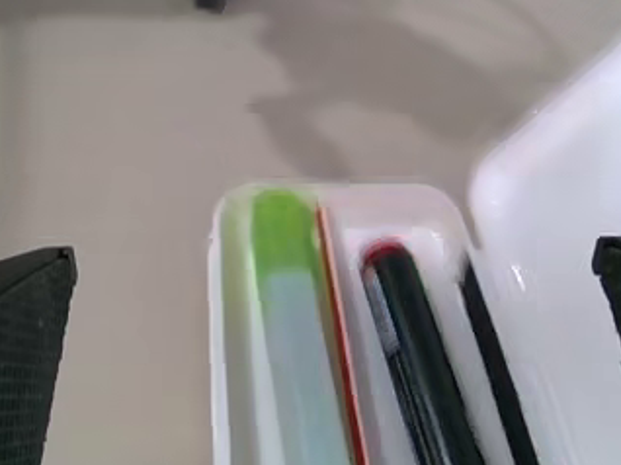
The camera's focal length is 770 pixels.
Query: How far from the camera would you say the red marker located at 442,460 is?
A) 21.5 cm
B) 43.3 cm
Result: A)
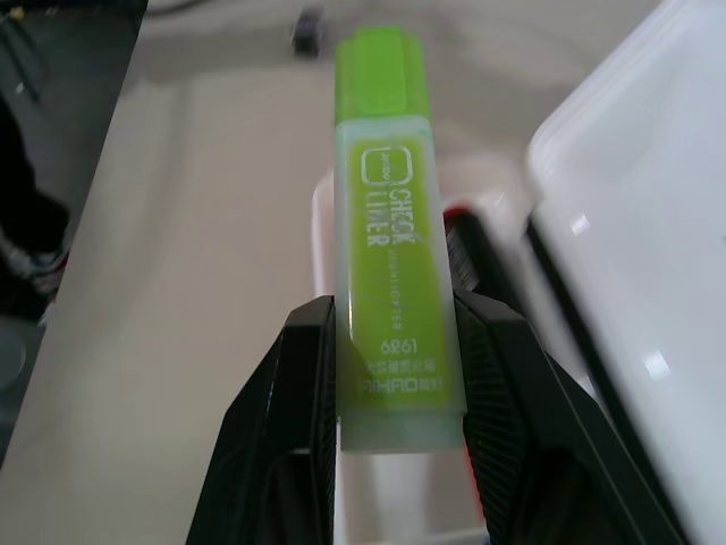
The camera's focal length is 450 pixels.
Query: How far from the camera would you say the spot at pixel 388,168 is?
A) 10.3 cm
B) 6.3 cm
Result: A)
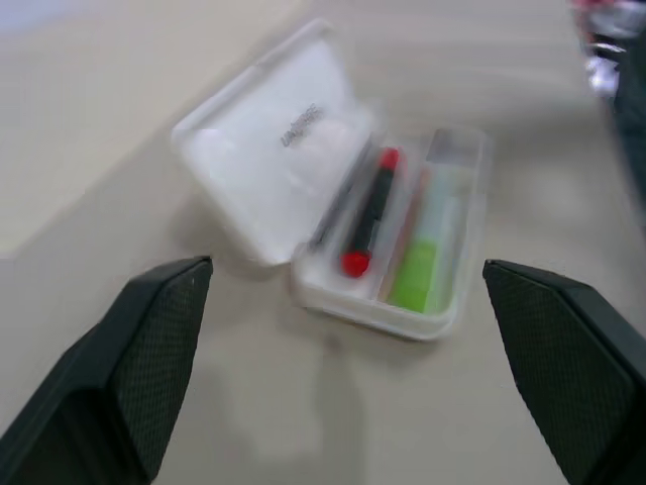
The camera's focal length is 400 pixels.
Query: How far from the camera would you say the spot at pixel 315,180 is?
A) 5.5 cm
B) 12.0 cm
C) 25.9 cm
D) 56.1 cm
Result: C)
